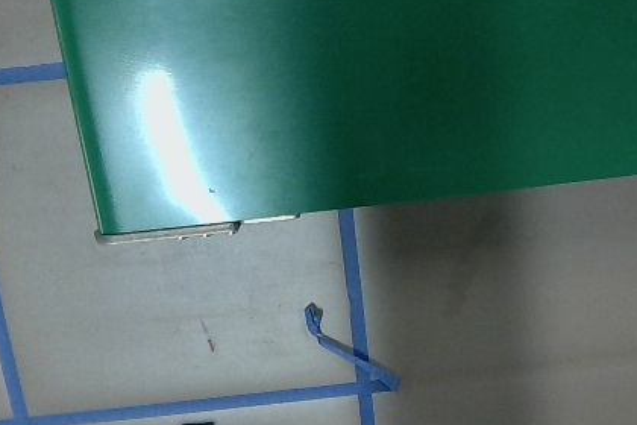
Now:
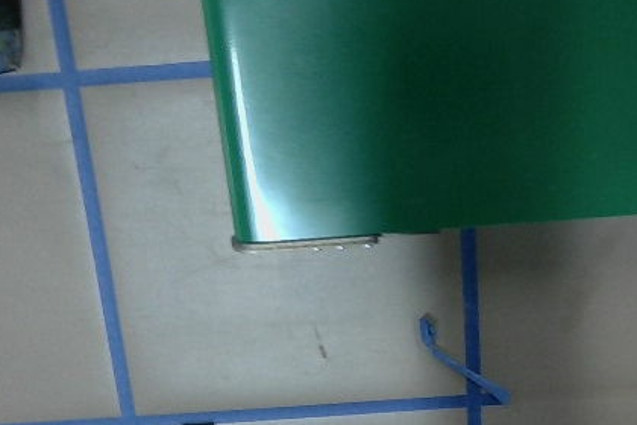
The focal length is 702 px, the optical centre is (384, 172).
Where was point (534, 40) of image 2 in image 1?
[377, 27]
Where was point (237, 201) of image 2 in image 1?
[97, 193]
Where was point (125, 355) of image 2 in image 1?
[14, 357]
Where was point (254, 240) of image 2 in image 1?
[115, 232]
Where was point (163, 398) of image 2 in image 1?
[54, 398]
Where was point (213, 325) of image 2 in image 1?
[100, 323]
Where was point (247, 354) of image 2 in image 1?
[137, 350]
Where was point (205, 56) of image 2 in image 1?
hidden
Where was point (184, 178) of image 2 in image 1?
[62, 177]
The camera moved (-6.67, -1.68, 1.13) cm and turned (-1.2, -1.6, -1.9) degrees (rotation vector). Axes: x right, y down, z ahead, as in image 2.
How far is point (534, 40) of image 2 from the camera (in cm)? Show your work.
In image 1: (377, 27)
Lens distortion: small
Corrected for the turn = (377, 27) rotated by (1.2, 1.6, 1.9) degrees = (402, 12)
Disparity in x = 402 - 534 = -132 px
Pixels from centre = 402 - 384 = 18 px
Depth = (focal length * move right - pixels from centre * move ahead) / disparity = (702 * (-6.67) - 18 * 1.13) / (-132) = (-4682.34 - 20.34) / (-132) = -4702.68 / (-132) = 35.6 cm
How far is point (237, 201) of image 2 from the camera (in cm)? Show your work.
In image 1: (97, 193)
Lens distortion: small
Corrected for the turn = (97, 193) rotated by (1.2, 1.6, 1.9) degrees = (119, 169)
Disparity in x = 119 - 237 = -118 px
Pixels from centre = 119 - 384 = -265 px
Depth = (focal length * move right - pixels from centre * move ahead) / disparity = (702 * (-6.67) - (-265) * 1.13) / (-118) = (-4682.34 - (-299.45)) / (-118) = -4382.89 / (-118) = 37.1 cm
